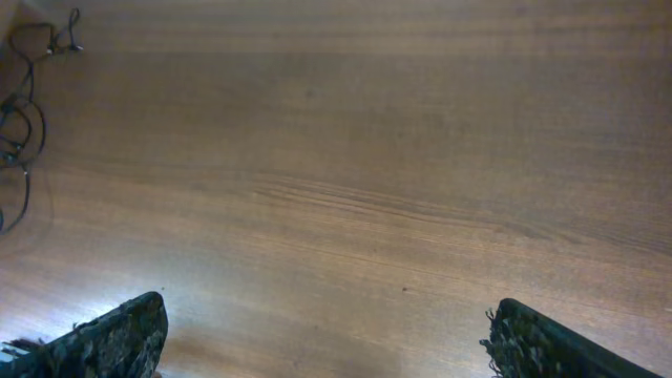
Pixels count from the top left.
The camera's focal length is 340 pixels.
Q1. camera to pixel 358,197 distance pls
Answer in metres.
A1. Approximately 0.525 m.

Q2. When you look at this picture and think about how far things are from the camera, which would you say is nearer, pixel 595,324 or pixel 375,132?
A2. Pixel 595,324.

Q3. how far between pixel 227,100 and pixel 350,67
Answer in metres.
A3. Approximately 0.233 m.

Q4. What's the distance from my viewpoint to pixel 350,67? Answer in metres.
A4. Approximately 0.584 m.

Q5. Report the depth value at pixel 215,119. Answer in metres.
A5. Approximately 0.625 m.

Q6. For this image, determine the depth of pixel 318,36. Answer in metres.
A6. Approximately 0.616 m.

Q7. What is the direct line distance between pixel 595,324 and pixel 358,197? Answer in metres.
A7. Approximately 0.341 m.

